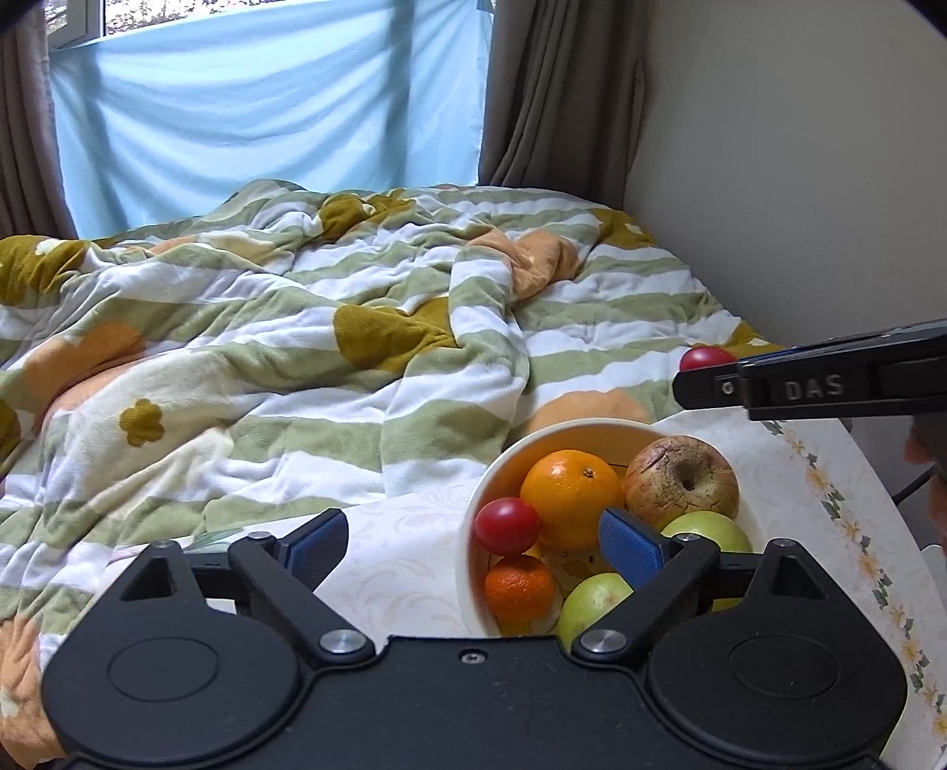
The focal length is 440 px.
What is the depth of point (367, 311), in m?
0.597
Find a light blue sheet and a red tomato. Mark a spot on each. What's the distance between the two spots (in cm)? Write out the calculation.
Light blue sheet: at (320, 95), depth ≈ 94.5 cm
Red tomato: at (508, 522), depth ≈ 21.2 cm
Offset across the image ≈ 104.5 cm
Depth offset = 94.5 - 21.2 = 73.3 cm
Distance = √(offset across the image² + depth offset²) = √(104.5² + 73.3²) = 127.6 cm
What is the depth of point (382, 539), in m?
0.250
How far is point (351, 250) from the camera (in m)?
0.816
